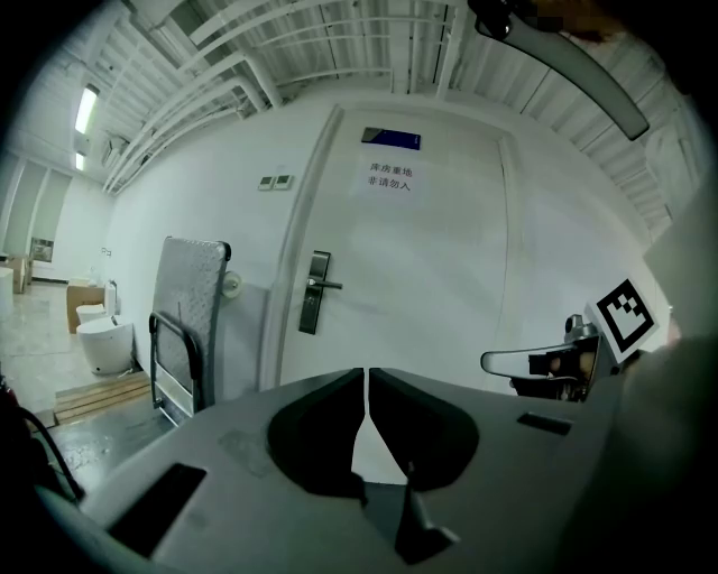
[request] How much distance separates the camera from the point at 381,228? Use cm. Tell me briefly.
[reply] 62.6 centimeters.
[request] Is the point at 430,186 nearer than 100 centimeters to the camera or not? Reply YES or NO.
[reply] YES
[request] distance from camera to the point at 378,350? Use cm. Tell me briefly.
[reply] Around 61.0 centimeters.
[request] Compute the depth of the point at 491,301 in camera coordinates. Use cm. Answer in a sentence.
[reply] Its depth is about 58.0 centimeters.
[request] How far apart are the point at 327,298 and the point at 430,186 in real space, point to point? Use cm. Tell me briefly.
[reply] Somewhere around 62.2 centimeters.
[request] At what distance from the camera does the point at 325,292 appear? Use cm. Tell me briefly.
[reply] About 63.7 centimeters from the camera.
[request] Is the point at 327,298 less than 100 centimeters from the camera? Reply YES or NO.
[reply] YES
